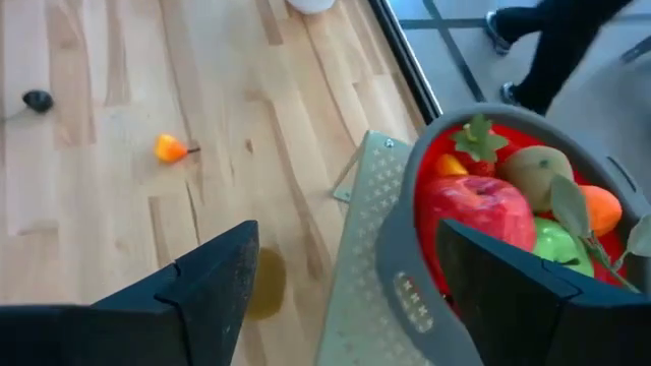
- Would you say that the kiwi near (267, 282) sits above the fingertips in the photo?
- no
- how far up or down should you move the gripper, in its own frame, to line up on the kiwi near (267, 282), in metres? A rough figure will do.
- down by 0.17 metres
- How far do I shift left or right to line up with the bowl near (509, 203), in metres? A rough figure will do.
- right by 0.10 metres
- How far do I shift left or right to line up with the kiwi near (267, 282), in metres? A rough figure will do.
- left by 0.07 metres
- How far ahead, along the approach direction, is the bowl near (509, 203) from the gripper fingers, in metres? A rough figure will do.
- 0.08 metres
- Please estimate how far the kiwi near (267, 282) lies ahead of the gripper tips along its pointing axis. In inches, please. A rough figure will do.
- 8 inches
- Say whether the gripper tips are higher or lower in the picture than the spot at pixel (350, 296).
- higher
